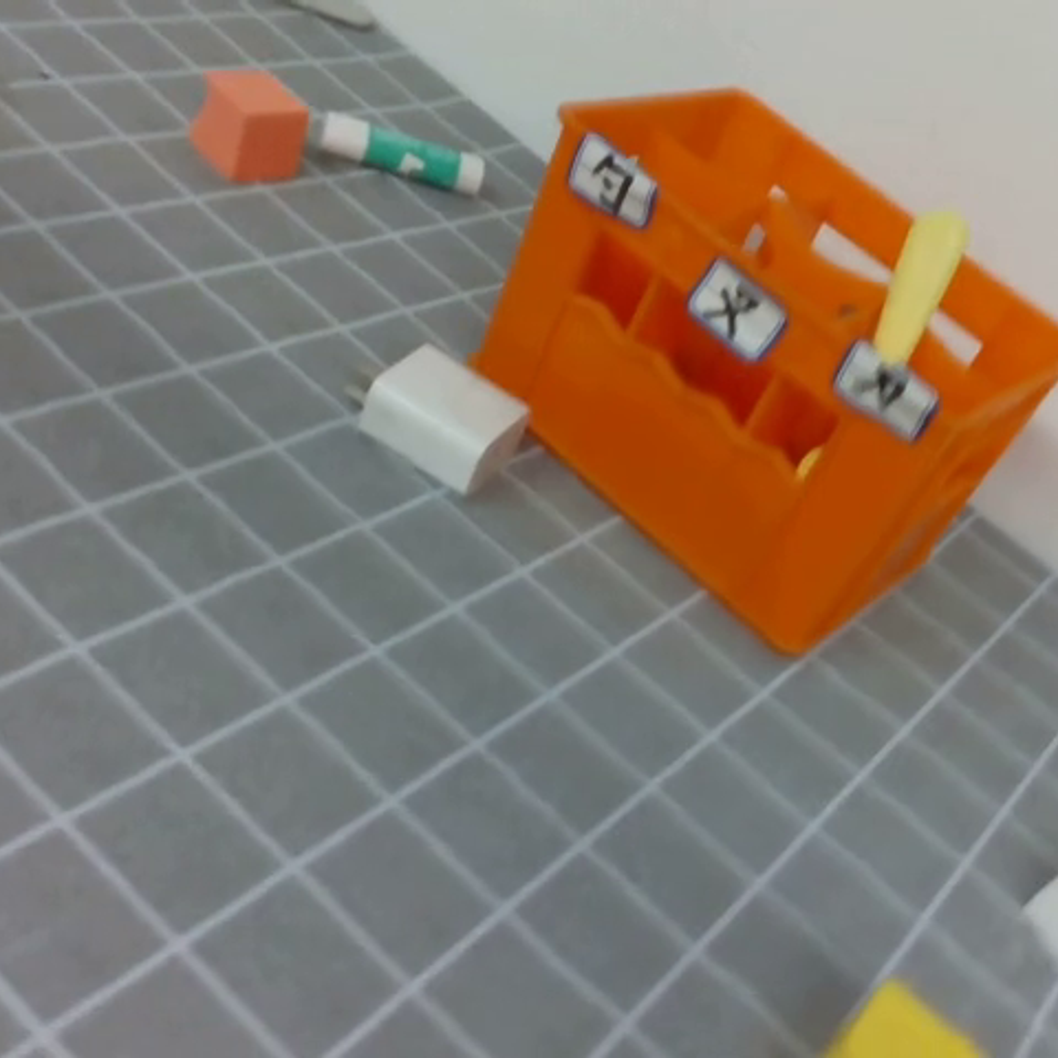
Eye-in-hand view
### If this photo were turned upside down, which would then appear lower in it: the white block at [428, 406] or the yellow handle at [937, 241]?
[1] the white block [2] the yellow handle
2

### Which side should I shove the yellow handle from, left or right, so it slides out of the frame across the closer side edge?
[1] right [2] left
2

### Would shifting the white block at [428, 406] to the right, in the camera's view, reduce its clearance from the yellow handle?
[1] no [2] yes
2

